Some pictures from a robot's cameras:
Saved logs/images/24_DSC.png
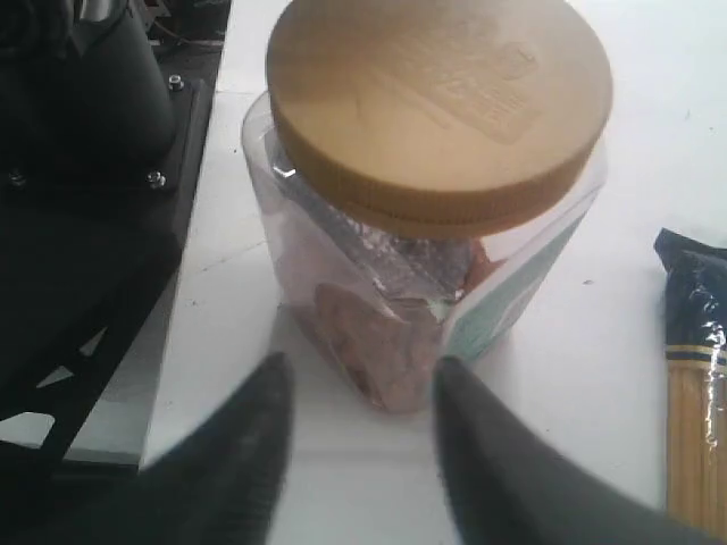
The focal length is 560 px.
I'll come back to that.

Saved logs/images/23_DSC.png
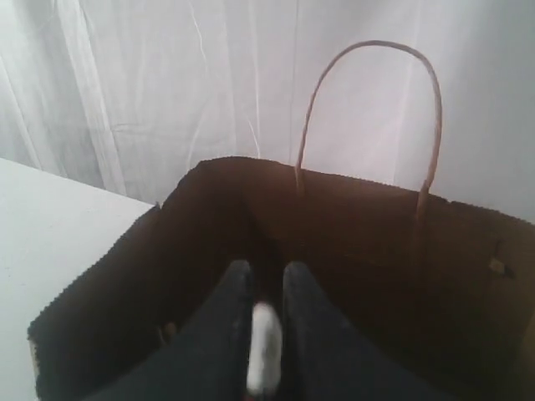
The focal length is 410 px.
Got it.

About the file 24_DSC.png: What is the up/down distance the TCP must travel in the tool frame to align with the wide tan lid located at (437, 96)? 5.8 cm up.
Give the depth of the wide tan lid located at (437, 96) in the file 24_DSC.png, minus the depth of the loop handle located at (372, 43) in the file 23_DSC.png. -35.7 cm.
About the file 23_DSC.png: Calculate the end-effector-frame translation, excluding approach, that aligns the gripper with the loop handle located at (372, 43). 13.3 cm right, then 5.5 cm up.
